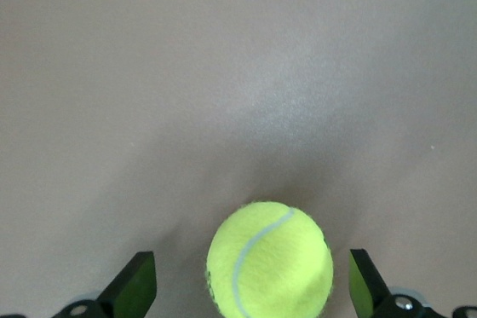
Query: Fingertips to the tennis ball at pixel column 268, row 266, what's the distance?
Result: 0.9cm
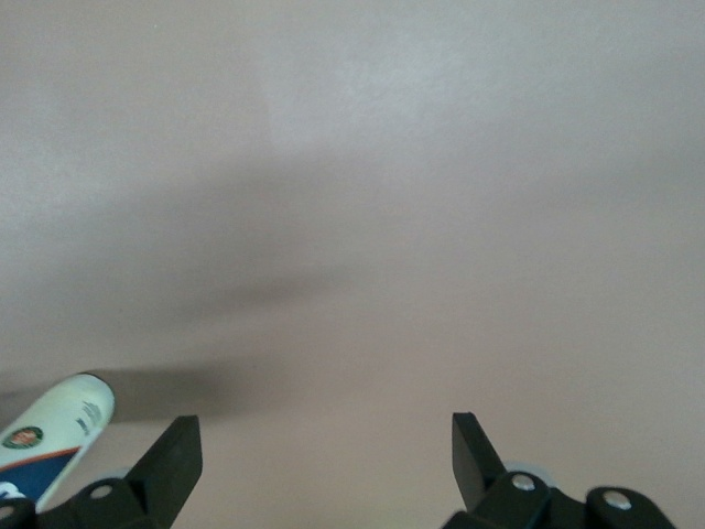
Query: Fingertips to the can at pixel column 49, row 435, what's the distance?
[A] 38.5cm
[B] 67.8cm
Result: [A]
